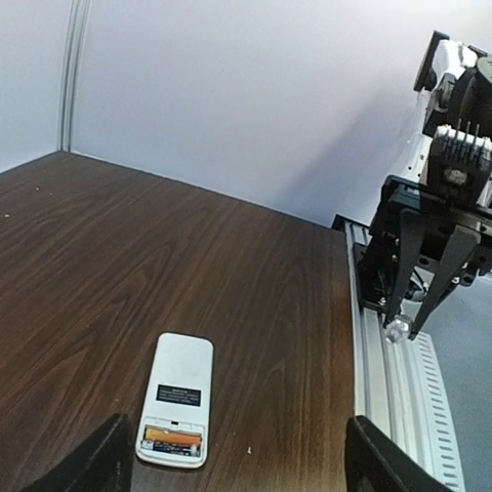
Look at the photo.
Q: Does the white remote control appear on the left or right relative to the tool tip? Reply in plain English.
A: To grasp the white remote control, the jaws have to slide left.
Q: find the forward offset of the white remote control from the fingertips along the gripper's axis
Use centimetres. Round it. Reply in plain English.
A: The gripper's remaining advance to be level with the white remote control is 14 centimeters.
